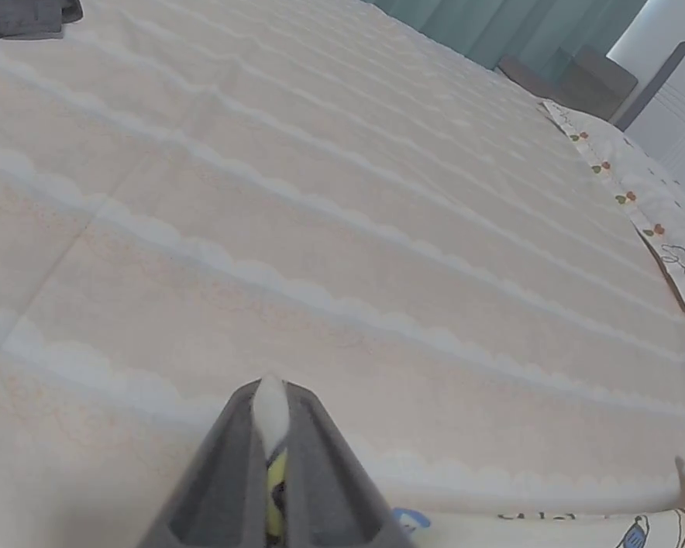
(1) Estimate the camera's range to the surface at x=619, y=376. Use mm. Just the number.
Solution: 335
(2) Estimate the camera's range to the surface at x=188, y=15. Use mm. Just the number.
Solution: 352
(3) Estimate the camera's range to the surface at x=428, y=22. Use mm. Just the number.
Solution: 1212
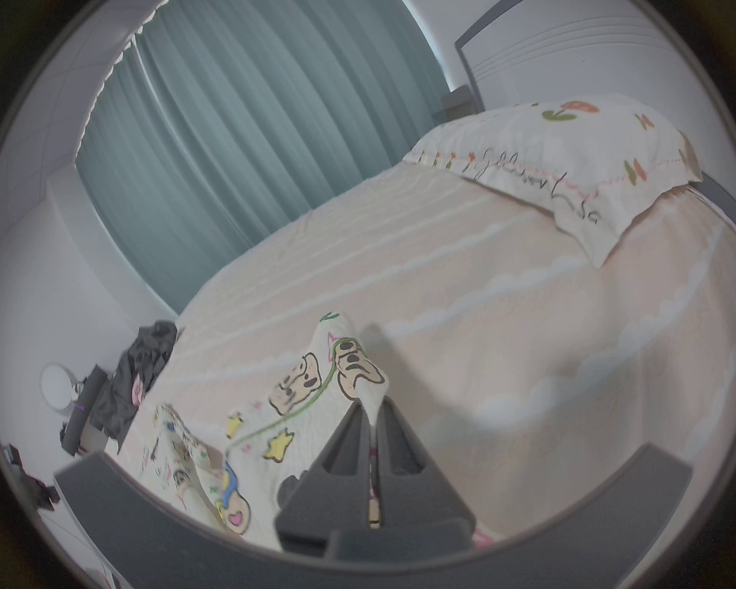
(4) Estimate the camera's range to the surface at x=350, y=213. Use mm. Just the number.
Solution: 479
(5) Estimate the camera's range to the surface at x=367, y=258. Use mm. Just the number.
Solution: 255
(6) Estimate the camera's range to the surface at x=348, y=343. Use mm. Just the number.
Solution: 111
